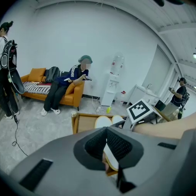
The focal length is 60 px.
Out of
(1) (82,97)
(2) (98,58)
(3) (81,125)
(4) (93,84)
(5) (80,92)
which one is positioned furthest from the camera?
(1) (82,97)

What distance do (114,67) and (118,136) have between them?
138.4cm

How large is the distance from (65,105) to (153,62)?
287.3cm

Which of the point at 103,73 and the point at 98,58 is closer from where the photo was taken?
the point at 98,58

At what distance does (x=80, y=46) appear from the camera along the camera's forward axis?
1.070 metres

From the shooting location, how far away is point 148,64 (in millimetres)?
1241

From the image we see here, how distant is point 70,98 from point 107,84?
33.12 inches

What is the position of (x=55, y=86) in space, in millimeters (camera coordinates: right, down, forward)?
(-735, -192, 883)

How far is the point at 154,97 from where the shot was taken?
4.302 feet

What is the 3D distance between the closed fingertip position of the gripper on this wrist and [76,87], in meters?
0.946

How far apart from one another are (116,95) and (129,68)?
899 mm

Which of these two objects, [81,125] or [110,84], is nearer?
[81,125]

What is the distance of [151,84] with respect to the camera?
1.569 meters

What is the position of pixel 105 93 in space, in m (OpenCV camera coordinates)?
(0.173, -0.109, 1.404)

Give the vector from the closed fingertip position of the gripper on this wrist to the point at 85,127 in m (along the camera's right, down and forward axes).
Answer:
(-0.086, 0.088, 0.157)

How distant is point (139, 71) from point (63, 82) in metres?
1.953

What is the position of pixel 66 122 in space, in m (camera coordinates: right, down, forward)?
(-0.571, 0.430, 0.922)

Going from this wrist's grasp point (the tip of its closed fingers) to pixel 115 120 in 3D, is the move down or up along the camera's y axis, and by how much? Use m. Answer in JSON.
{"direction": "down", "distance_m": 0.087}

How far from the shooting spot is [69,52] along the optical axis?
1.114 meters

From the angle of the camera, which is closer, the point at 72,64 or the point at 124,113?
the point at 72,64

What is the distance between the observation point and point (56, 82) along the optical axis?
0.915m

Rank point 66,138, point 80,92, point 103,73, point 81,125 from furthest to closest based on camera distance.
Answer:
point 103,73 > point 80,92 > point 81,125 > point 66,138

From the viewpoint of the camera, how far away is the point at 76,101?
3.439 feet

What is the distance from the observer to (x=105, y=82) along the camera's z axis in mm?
1543

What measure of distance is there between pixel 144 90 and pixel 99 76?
1.283m

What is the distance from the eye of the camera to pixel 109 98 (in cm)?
148.7

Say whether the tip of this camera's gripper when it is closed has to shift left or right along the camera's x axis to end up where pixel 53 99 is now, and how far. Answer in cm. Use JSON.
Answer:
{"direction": "left", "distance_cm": 75.8}
